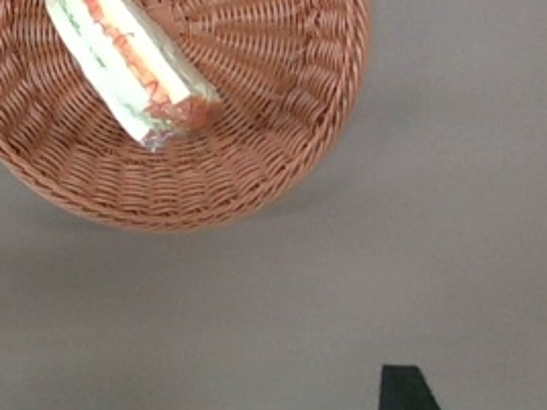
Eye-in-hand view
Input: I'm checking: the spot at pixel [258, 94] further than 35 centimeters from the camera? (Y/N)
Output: Y
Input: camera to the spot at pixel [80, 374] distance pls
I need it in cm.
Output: 67.7 centimeters
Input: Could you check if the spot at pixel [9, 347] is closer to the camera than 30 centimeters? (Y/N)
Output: N
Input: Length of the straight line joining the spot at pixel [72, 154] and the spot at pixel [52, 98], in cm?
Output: 4.5 centimeters
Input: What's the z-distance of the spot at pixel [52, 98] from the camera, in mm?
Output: 588 millimeters
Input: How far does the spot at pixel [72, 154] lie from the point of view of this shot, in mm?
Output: 596 millimeters
